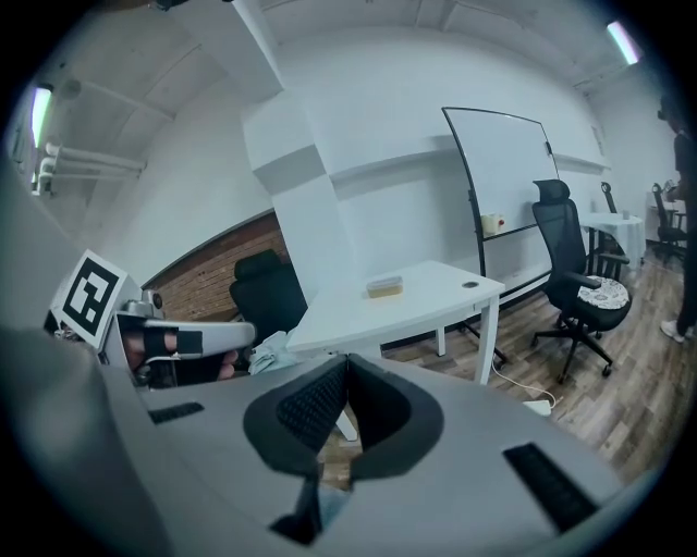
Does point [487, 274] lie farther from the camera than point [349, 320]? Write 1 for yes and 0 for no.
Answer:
1
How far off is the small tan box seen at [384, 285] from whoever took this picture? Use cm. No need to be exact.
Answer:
It's roughly 68 centimetres from the lens.
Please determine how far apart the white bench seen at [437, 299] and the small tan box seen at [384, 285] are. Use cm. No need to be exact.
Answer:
22 centimetres or so.
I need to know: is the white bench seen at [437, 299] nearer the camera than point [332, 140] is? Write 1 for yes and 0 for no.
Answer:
1
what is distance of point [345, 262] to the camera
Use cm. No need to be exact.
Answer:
Looks like 103 centimetres.
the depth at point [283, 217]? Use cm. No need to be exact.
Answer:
It's 98 centimetres away.
